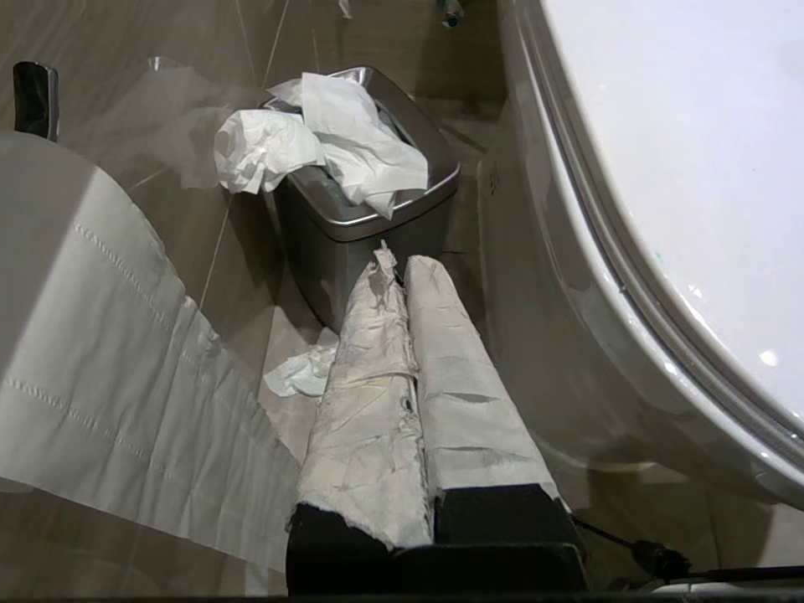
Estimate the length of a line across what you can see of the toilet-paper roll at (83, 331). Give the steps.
Actual size ≈ 10.1 cm
Opposite edges: (41, 488), (122, 191)
Size in pixels = √((122 - 41)² + (488 - 191)²) = 308 px
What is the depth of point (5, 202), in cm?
16.2
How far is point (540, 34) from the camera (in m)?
0.465
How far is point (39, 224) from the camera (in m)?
0.165
